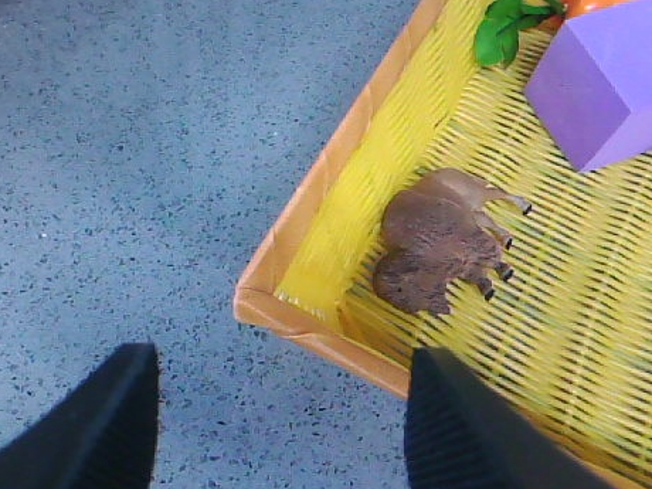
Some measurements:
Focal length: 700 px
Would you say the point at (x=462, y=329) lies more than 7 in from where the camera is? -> Yes.
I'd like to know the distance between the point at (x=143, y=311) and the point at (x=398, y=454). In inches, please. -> 5.2 in or so.
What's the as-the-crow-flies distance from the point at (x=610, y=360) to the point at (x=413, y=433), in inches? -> About 9.6 in, straight-line.
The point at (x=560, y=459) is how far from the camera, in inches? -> Somewhere near 3.3 in.
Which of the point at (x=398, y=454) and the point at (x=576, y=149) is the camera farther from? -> The point at (x=576, y=149) sits farther back.
